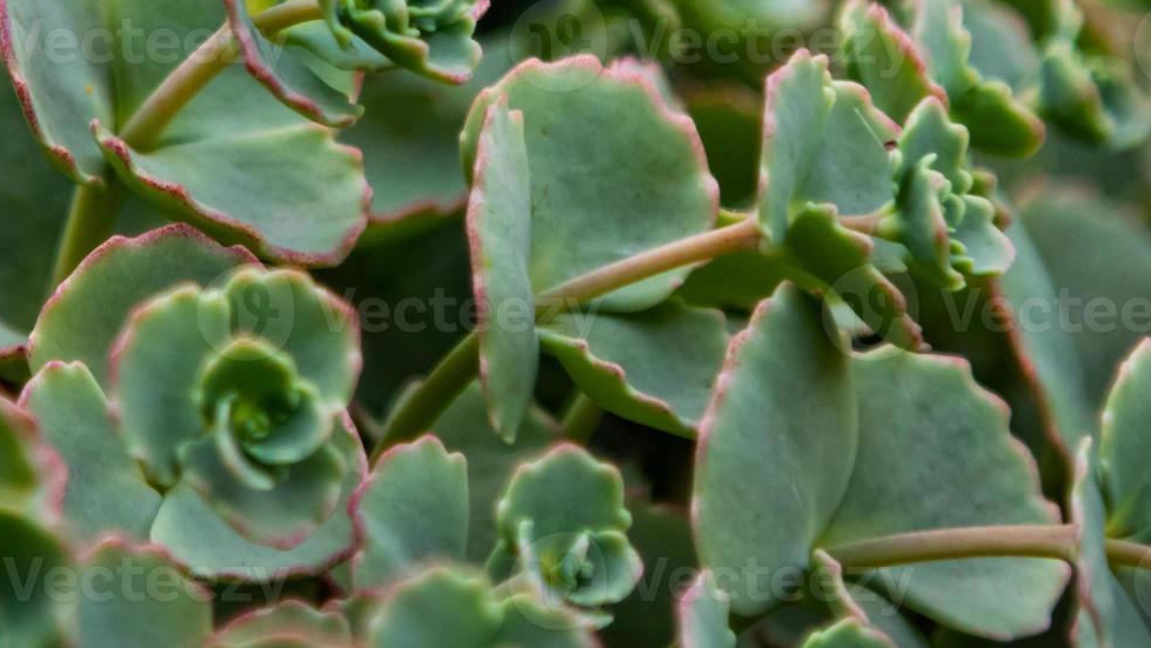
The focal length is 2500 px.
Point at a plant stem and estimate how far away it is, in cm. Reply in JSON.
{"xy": [550, 306], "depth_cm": 19.3}
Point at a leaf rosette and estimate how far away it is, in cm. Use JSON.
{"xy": [201, 406], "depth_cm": 16.6}
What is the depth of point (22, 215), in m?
0.210
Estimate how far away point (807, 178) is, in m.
0.189
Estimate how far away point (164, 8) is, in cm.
20.2
